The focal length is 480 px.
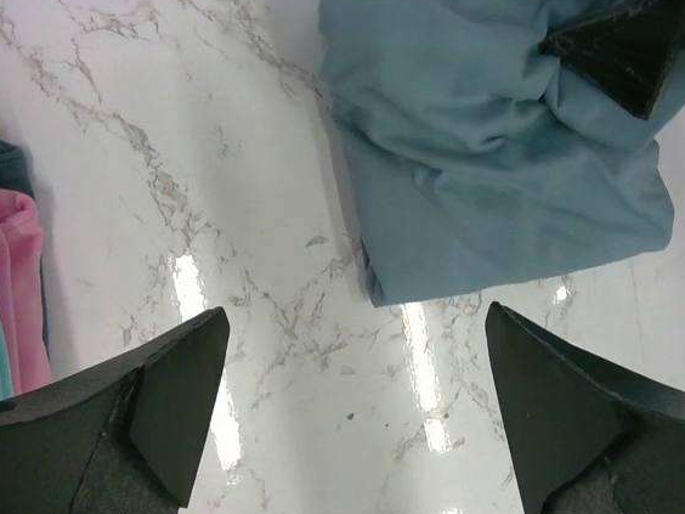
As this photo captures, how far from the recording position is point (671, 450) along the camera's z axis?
6.0cm

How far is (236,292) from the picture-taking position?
309mm

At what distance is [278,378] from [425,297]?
112 millimetres

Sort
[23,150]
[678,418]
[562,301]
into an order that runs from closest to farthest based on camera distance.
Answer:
1. [678,418]
2. [23,150]
3. [562,301]

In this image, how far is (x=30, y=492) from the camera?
64 millimetres

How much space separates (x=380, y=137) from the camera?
0.287 meters

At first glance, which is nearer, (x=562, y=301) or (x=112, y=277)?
(x=112, y=277)

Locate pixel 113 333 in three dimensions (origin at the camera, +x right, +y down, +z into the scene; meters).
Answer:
(-0.141, 0.047, 0.297)

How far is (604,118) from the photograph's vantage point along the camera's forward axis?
285 millimetres

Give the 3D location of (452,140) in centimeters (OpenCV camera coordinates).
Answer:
(6.7, -7.1, 28.7)

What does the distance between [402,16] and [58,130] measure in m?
0.207

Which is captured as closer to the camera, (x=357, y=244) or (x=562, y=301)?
(x=357, y=244)

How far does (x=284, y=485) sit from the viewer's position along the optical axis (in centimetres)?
32.6

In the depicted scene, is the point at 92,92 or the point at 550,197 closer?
the point at 92,92

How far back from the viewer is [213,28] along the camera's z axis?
0.293m

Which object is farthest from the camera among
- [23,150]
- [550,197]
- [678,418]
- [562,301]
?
[562,301]

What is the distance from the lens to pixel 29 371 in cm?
25.7

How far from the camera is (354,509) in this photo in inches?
13.29

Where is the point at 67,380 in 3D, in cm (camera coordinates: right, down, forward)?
(-5.3, 2.4, 9.2)

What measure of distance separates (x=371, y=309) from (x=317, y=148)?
4.45 inches

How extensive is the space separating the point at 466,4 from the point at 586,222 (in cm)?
16.4

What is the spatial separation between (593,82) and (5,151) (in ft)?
1.116
